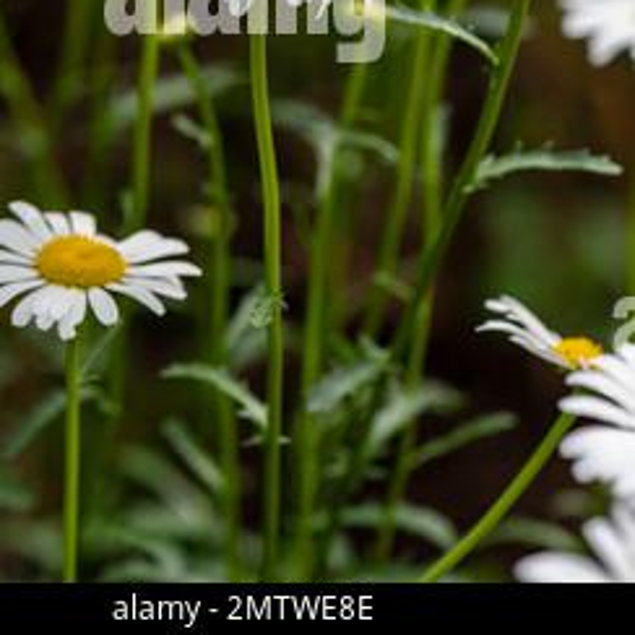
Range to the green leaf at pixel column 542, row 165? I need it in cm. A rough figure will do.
approx. 44 centimetres

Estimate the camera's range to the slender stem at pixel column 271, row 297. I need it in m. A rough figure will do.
approx. 0.42 metres

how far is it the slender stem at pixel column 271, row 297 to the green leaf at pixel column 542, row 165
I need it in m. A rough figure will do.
approx. 0.05 metres

